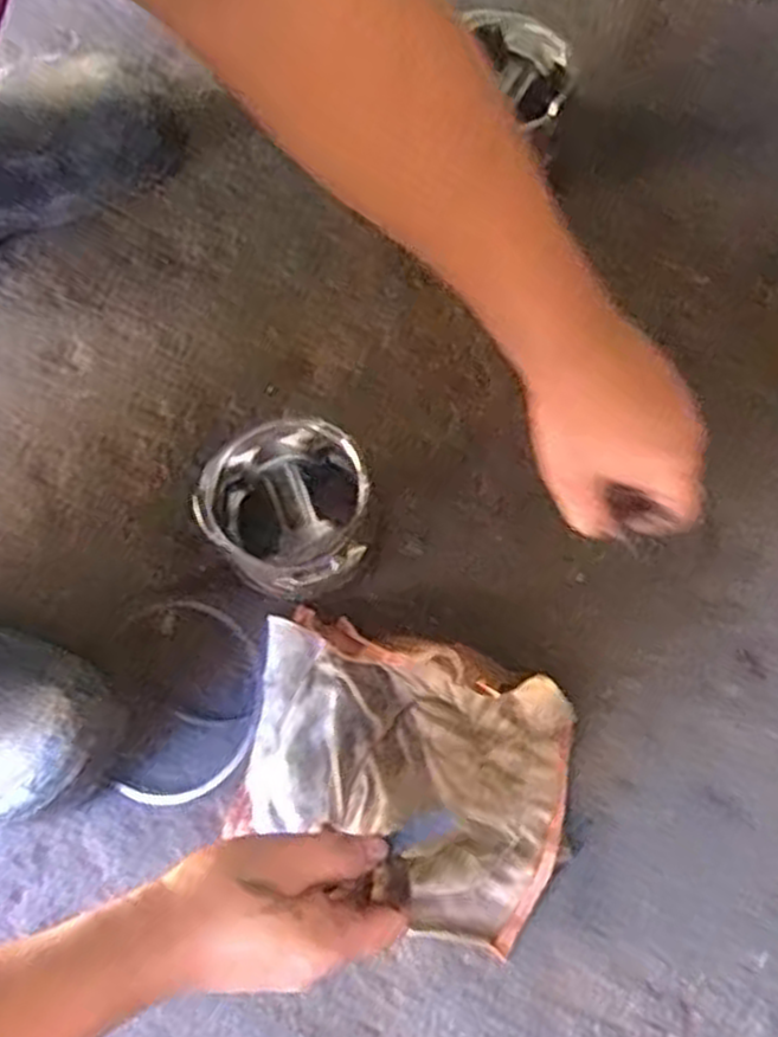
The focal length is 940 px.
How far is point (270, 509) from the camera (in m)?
0.52
